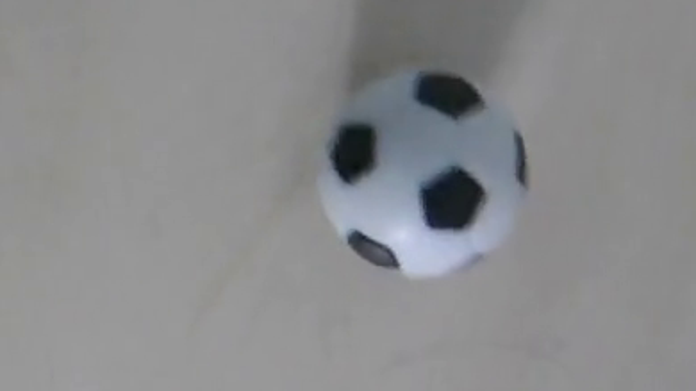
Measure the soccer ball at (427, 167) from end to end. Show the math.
Physical size: about 3.3 cm
Edge pixels: (387, 266), (464, 81)
Apparent size = sqrt((464 - 387)^2 + (266 - 81)^2) = 200 px
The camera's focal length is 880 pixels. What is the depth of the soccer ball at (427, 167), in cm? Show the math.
Depth = focal length * physical size / apparent size = 880 * 3.3 / 200 = 14.5 cm
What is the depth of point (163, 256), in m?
0.173
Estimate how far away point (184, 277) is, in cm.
17.5
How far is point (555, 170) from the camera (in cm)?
17.7
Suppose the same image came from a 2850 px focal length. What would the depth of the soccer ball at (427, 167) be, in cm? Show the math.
Depth = focal length * physical size / apparent size = 2850 * 3.3 / 200 = 47.0 cm
